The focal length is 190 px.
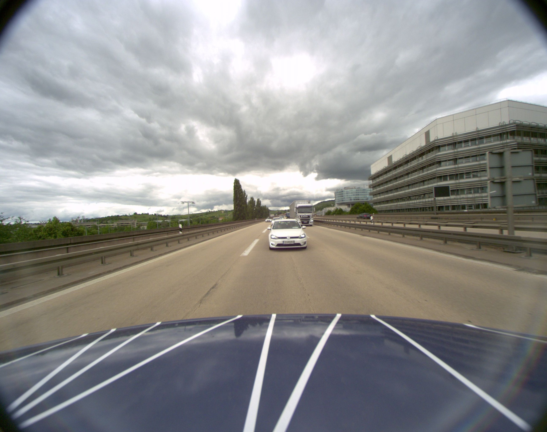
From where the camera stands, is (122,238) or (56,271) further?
(122,238)

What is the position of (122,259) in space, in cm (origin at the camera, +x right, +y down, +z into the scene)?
(-658, 177, 829)

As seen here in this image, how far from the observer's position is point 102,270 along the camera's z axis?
6.50 metres

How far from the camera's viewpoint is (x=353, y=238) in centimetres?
1265

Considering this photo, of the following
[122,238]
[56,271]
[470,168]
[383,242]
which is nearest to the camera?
[56,271]

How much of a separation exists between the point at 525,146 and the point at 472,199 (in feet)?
57.1

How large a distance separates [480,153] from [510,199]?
64.5 meters

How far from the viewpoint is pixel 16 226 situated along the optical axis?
91.8 feet

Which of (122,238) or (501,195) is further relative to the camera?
(122,238)

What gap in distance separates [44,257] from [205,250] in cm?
552

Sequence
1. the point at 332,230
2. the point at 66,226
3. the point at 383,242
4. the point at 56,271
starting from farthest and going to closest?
the point at 66,226 → the point at 332,230 → the point at 383,242 → the point at 56,271

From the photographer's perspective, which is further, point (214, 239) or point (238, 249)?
point (214, 239)

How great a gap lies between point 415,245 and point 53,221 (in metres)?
50.2

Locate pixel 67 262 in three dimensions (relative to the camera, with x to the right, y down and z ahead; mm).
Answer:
(-5682, 1215, 5273)

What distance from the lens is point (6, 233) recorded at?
27739mm

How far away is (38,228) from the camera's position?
30770 millimetres

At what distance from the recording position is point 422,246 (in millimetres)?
8674

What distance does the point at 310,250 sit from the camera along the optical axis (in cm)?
916

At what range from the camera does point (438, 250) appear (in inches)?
303

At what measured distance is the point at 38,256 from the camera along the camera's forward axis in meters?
5.71

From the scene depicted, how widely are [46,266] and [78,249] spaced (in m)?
2.49

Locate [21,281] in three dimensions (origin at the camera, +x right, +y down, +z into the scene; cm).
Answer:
(-571, 144, 434)

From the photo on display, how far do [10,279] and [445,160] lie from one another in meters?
75.8
